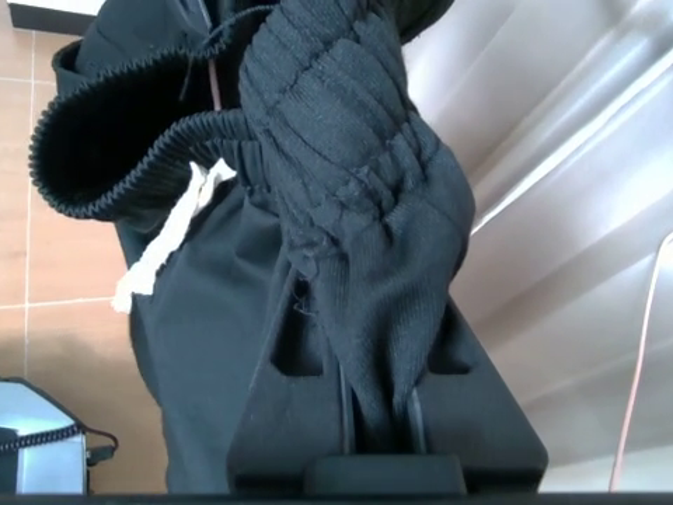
In this image, the depth of point <46, 82> is roughly 144cm.
In this image, the depth of point <25, 293> is roughly 113cm.
In this image, the depth of point <616, 93> is roughly 63cm.
In this image, the depth of point <68, 298> is roughly 117cm.
